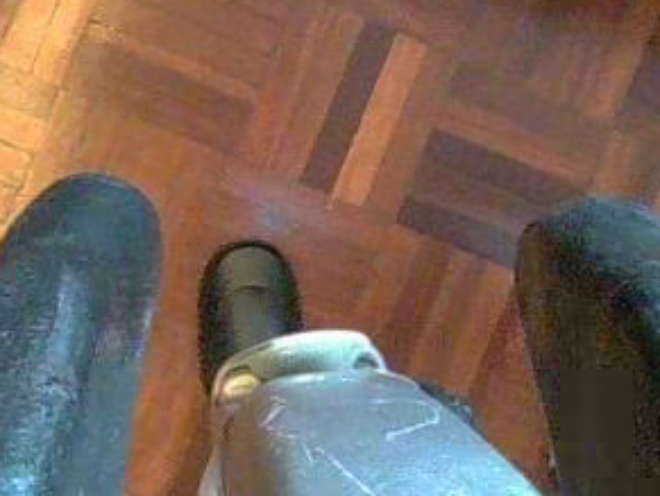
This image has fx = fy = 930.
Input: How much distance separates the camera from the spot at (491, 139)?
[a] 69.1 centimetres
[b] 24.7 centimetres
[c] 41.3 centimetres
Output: [a]
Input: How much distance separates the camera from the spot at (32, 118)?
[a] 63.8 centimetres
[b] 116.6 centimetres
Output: [a]
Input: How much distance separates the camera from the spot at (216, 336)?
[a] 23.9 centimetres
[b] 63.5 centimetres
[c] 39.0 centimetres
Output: [b]
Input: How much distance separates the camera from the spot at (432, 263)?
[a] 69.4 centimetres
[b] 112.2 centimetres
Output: [a]
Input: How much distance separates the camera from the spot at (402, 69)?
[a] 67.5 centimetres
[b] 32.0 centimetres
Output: [a]
